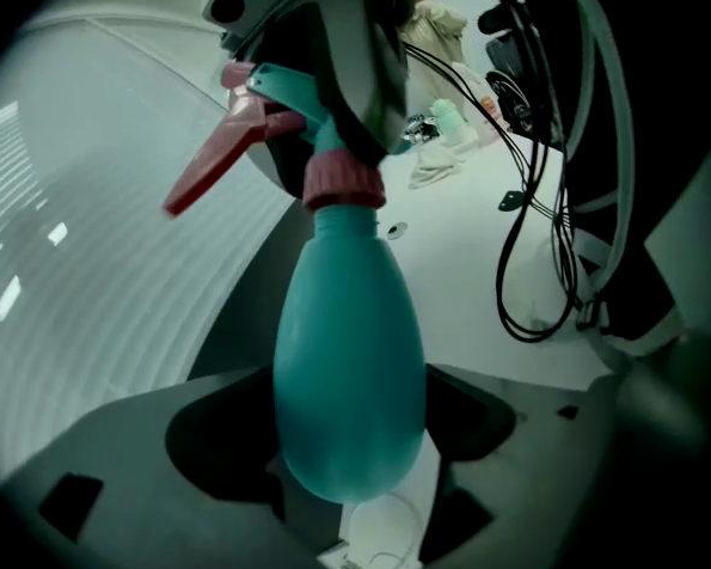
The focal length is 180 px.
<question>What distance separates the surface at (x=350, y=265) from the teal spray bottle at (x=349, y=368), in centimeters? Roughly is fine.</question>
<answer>4</answer>
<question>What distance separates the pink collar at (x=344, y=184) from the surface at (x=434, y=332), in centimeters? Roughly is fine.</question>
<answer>27</answer>
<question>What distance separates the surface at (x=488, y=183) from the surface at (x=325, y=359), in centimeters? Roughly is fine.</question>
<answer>52</answer>
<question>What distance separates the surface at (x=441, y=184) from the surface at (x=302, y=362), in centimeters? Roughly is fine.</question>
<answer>60</answer>
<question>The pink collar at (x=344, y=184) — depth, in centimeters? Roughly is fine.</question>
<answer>6</answer>
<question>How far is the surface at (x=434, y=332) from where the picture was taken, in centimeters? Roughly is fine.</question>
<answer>27</answer>
